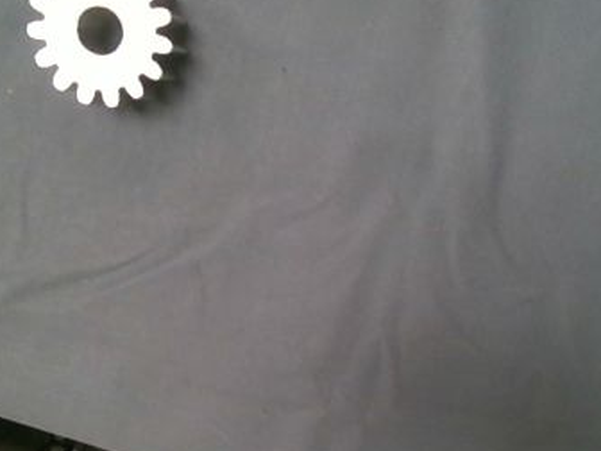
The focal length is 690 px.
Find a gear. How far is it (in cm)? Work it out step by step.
Position in the image: (101, 22)
Edges: (27, 27), (163, 27)
Span in pixels = 163 - 27 = 136 px
Real span ≈ 4.9 cm
Distance = focal length · real span / span in pixels = 690 · 4.9 / 136 = 24.9 cm
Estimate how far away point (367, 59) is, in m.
0.275
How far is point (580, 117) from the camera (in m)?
0.286
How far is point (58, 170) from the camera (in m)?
0.281
